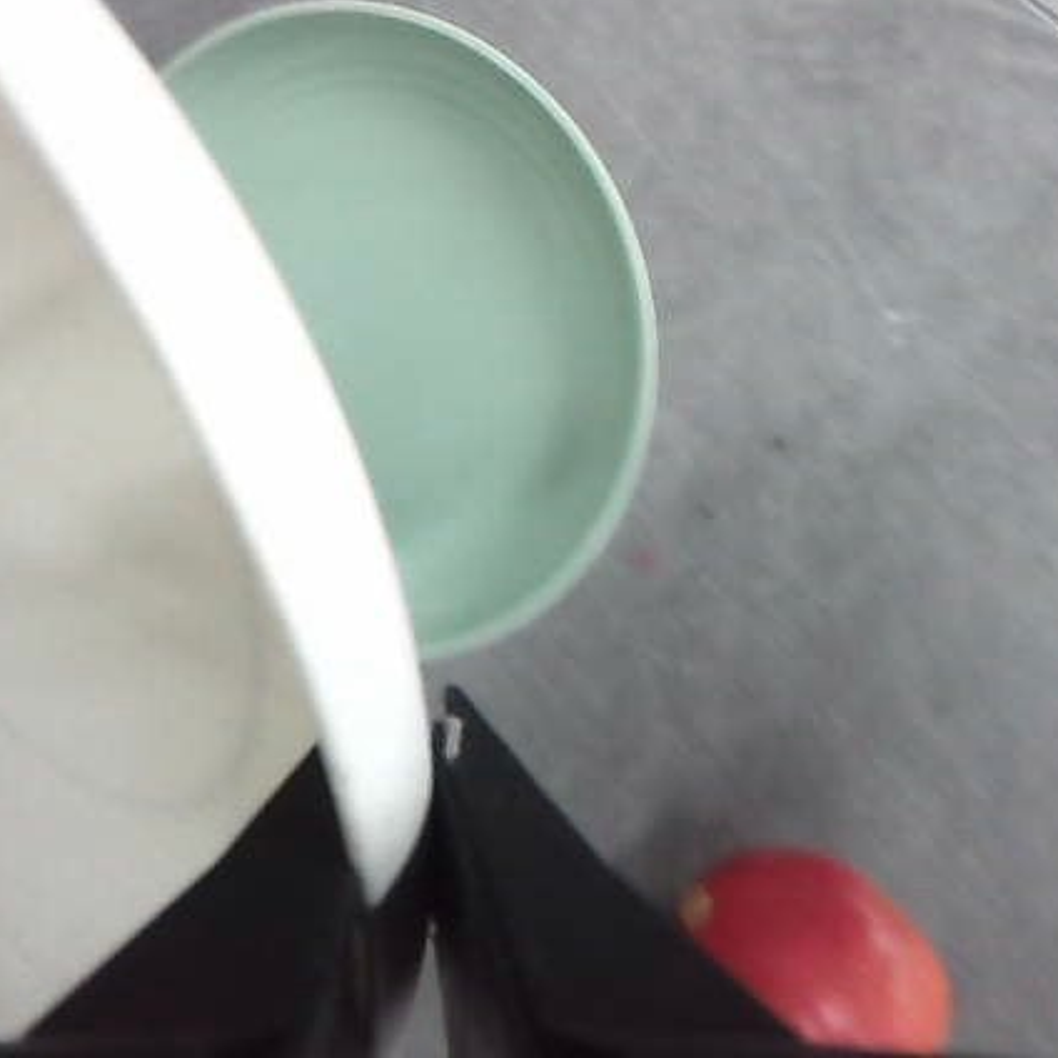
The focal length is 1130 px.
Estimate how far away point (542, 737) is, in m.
0.41
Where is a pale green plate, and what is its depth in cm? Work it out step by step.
Position in the image: (442, 223)
Opposite edges: (331, 3), (585, 567)
Span in the image = sqrt((585 - 331)^2 + (567 - 3)^2) = 619 px
Real span: about 17.6 cm
Distance = focal length * real span / span in the image = 1130 * 17.6 / 619 = 32.1 cm
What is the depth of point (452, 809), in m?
0.10
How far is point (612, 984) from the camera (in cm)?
7.4
